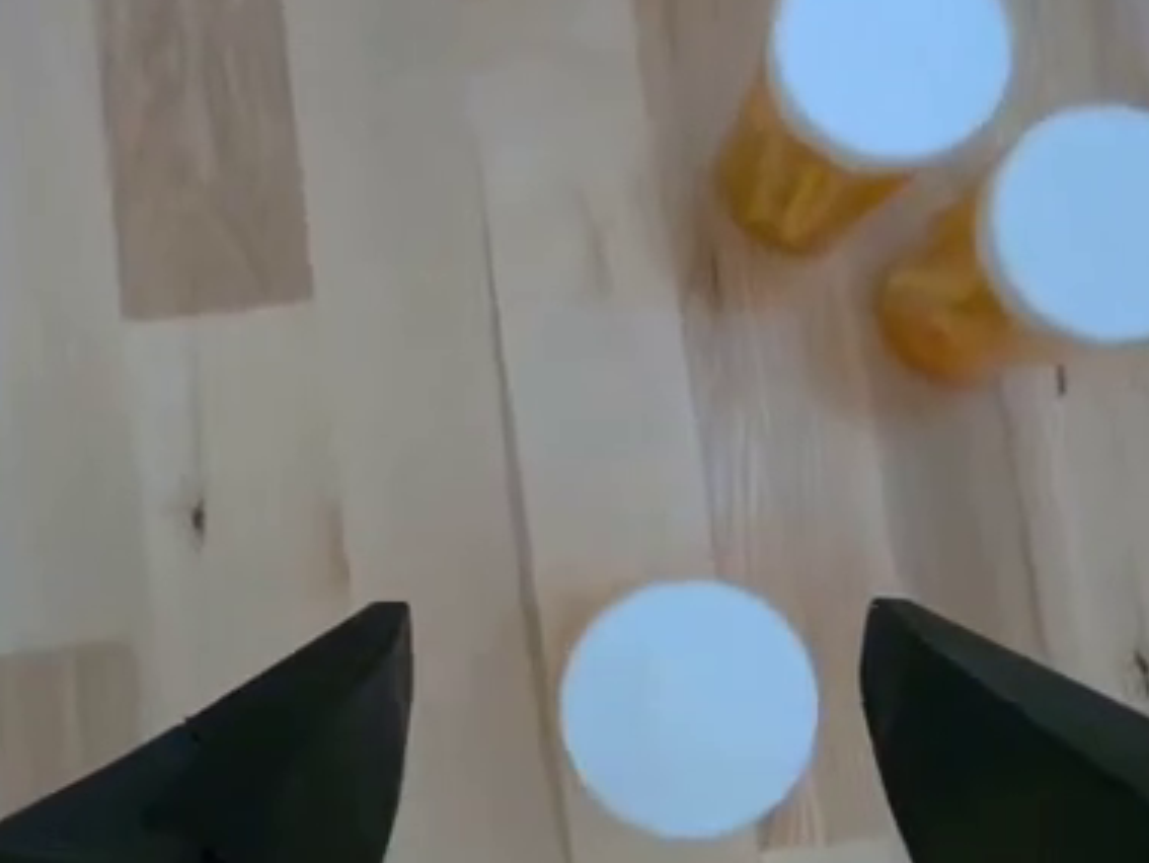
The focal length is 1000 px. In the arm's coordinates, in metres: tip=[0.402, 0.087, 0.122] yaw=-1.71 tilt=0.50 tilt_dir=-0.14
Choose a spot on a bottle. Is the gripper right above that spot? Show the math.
Bottle: at (879, 89)
Spot straight below the gripper: (612, 637)
Gap right in the picture ≈ 0.050 m
Gap up in the picture ≈ 0.100 m
Picture right, in the arm's axes = (cos(yaw), sin(yaw)) = (cos(-1.71), sin(-1.71)) = (-0.139, -0.990)
Picture up, in the arm's axes = (-sin(yaw), cos(yaw)) = (0.990, -0.139)
Move = gap right * picture right + gap up * picture up = 0.050 * (-0.139, -0.990) + 0.100 * (0.990, -0.139) = (0.092, -0.063) m
New position = tip + move = (0.402, 0.087) + (0.092, -0.063) = (0.494, 0.024) m
Length of the move = sqrt(0.092^2 + (-0.063)^2) = 0.112 m
Lined up (within 0.02 m)? 0.112 >= 0.02, so no
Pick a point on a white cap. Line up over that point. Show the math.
White cap: at (691, 673)
Spot straight below the gripper: (612, 637)
Gap right in the picture ≈ 0.014 m
Gap up in the picture ≈ -0.006 m
Picture right, in the arm's axes = (cos(yaw), sin(yaw)) = (cos(-1.71), sin(-1.71)) = (-0.139, -0.990)
Picture up, in the arm's axes = (-sin(yaw), cos(yaw)) = (0.990, -0.139)
Move = gap right * picture right + gap up * picture up = 0.014 * (-0.139, -0.990) + (-0.006) * (0.990, -0.139) = (-0.008, -0.013) m
New position = tip + move = (0.402, 0.087) + (-0.008, -0.013) = (0.394, 0.074) m
Length of the move = sqrt((-0.008)^2 + (-0.013)^2) = 0.015 m
Lined up before moving (within 0.02 m)? 0.015 < 0.02, so yes
